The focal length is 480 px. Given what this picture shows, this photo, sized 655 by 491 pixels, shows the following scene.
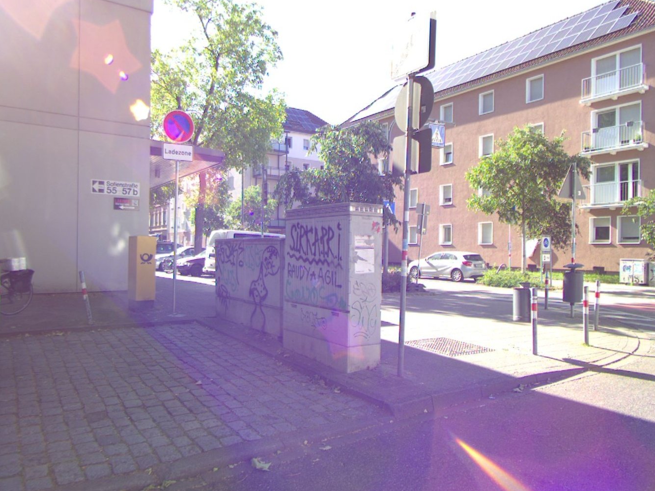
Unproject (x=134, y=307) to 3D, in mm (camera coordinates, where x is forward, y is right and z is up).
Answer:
(8870, -3651, -1130)

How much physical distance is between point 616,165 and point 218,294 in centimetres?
2982

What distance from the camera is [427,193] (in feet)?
121

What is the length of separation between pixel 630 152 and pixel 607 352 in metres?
23.0

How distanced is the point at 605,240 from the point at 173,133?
25424 millimetres

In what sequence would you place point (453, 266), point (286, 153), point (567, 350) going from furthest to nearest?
point (286, 153) → point (453, 266) → point (567, 350)

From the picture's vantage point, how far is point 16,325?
690 cm

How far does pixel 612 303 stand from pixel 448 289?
15.8ft

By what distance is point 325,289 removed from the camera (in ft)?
18.9

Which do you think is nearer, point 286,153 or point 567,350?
point 567,350

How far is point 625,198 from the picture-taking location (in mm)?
23092

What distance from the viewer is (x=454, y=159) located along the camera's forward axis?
1377 inches

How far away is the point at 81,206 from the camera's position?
10.7 m

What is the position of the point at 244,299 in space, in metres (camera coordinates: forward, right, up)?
(7.82, -1.37, -0.85)

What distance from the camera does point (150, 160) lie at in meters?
13.2

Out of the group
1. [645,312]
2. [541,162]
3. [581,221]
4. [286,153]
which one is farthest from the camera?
[286,153]

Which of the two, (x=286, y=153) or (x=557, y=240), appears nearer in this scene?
(x=557, y=240)

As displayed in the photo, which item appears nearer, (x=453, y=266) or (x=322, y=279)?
(x=322, y=279)

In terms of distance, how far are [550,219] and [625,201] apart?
3511 mm

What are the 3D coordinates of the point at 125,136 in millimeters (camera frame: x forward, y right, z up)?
(11309, -4886, 2518)

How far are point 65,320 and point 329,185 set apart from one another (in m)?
8.89

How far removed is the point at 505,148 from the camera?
2159 cm

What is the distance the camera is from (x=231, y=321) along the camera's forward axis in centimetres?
804
